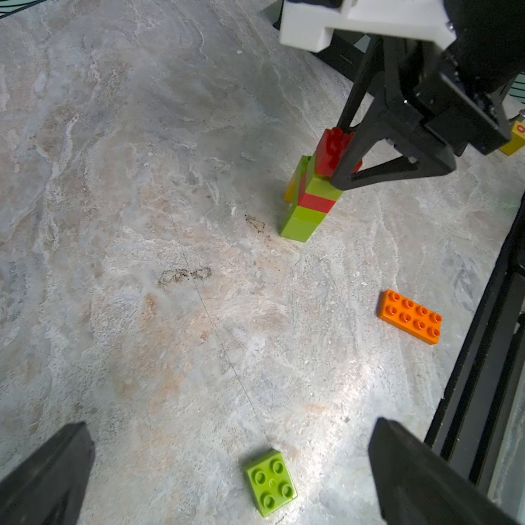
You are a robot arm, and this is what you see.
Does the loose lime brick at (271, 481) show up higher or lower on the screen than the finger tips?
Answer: The loose lime brick at (271, 481) is lower in the frame.
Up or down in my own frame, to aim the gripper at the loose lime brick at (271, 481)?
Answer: The gripper should go down.
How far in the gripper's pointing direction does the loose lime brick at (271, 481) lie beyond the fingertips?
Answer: 0.080m more.
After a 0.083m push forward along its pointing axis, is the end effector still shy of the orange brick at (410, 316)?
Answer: yes
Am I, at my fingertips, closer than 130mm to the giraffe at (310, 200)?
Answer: no
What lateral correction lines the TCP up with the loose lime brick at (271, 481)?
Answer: About 0.035m right, I think.
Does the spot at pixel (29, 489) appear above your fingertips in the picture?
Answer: No.
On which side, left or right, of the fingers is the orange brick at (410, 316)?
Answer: Right, I think.
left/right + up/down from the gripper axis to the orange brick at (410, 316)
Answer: Go 0.194m right and 0.099m down.
